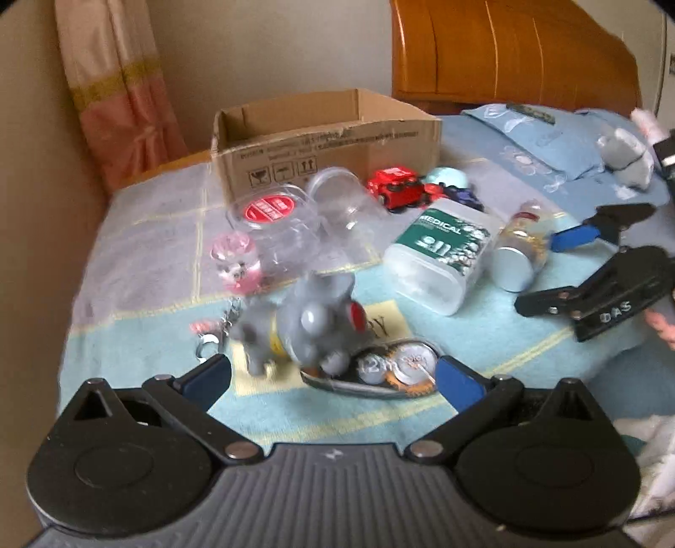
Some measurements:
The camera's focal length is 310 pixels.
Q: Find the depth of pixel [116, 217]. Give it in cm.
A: 34.6 centimeters
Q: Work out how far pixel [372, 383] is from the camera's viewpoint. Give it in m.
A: 0.175 meters
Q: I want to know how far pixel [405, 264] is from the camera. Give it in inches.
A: 8.4 inches
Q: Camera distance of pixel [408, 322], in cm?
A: 21.6 centimeters
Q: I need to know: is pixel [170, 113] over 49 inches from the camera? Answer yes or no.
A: No
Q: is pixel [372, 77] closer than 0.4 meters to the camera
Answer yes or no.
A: No
